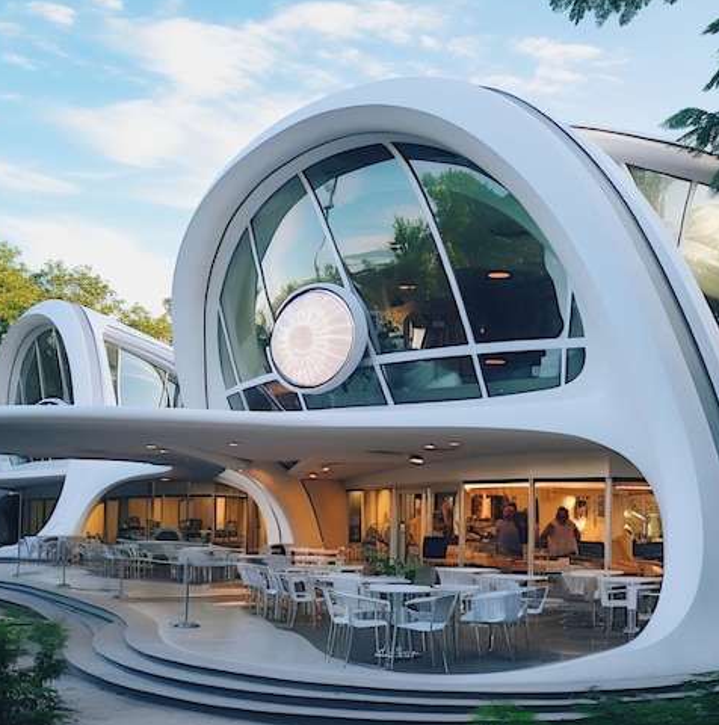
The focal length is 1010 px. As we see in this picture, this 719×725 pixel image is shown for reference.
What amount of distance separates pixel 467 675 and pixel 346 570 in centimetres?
722

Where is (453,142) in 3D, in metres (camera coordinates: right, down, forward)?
(1.66, -3.85, 17.82)

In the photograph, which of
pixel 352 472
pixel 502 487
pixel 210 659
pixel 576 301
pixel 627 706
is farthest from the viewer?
pixel 352 472

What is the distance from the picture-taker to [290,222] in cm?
2214

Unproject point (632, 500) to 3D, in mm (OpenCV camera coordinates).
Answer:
(5143, 2606, 18953)

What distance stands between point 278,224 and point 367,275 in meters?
3.52

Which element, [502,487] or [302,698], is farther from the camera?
[502,487]

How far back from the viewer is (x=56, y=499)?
46058 mm

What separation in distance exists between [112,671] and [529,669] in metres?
5.02

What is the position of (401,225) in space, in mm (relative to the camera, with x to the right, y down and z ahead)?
(791, -2596, 19306)

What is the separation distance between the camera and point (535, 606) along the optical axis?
14.3 metres

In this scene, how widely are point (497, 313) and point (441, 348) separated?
133cm

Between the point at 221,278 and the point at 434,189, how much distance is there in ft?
25.3

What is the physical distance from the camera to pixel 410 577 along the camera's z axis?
16.8 m

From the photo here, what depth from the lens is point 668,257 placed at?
597 inches

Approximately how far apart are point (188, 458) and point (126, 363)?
1805cm

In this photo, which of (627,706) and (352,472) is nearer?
(627,706)

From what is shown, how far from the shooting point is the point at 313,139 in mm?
20810

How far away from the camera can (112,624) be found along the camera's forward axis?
53.1 feet

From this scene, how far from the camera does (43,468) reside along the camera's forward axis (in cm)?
4149

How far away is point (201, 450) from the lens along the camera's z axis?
21.6 m

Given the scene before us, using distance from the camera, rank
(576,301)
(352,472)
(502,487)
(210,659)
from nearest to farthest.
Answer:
(210,659), (576,301), (502,487), (352,472)

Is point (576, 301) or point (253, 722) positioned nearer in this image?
point (253, 722)
